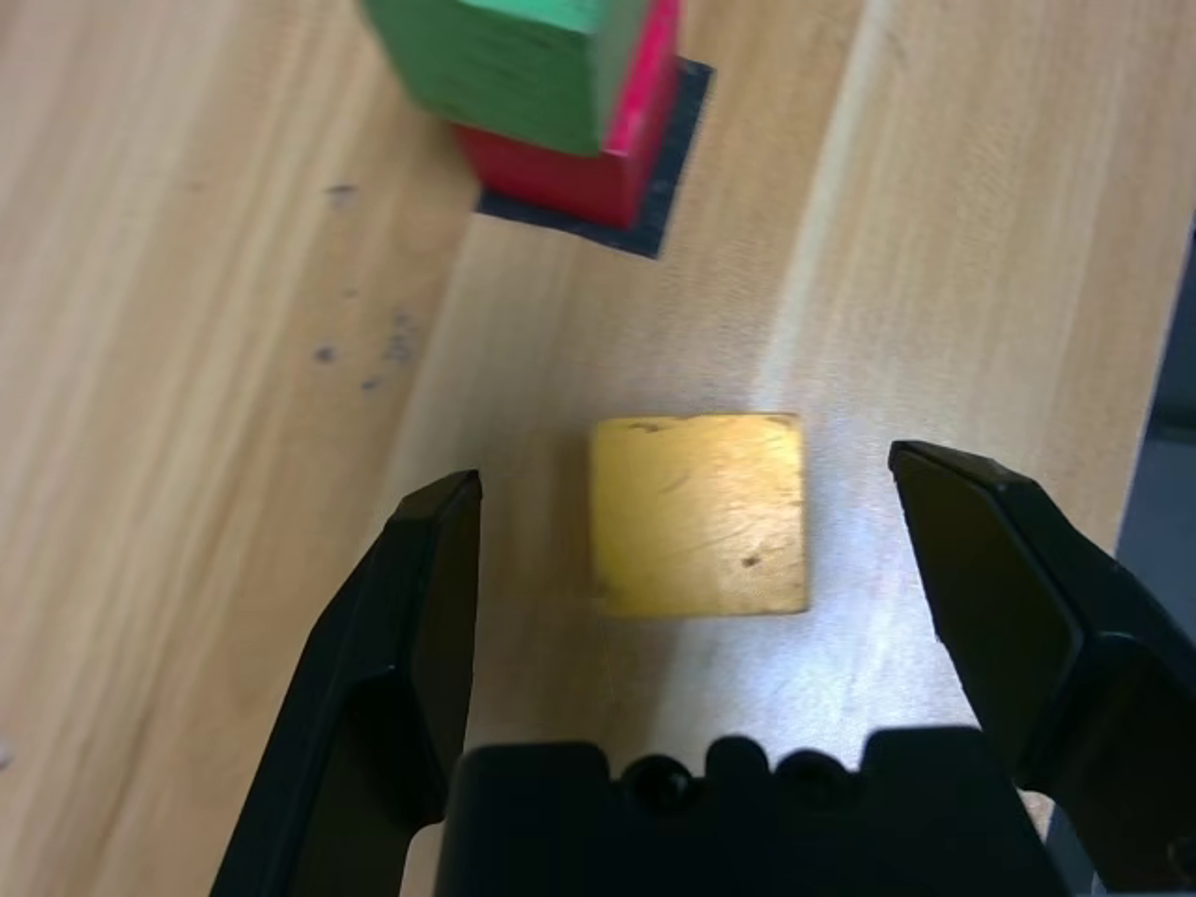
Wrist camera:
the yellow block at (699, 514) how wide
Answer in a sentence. A gripper closing on the yellow block at (699, 514) needs an opening of about 42 millimeters.
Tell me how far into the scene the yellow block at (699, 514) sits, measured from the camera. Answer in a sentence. The estimated depth of the yellow block at (699, 514) from the camera is 143 millimeters.
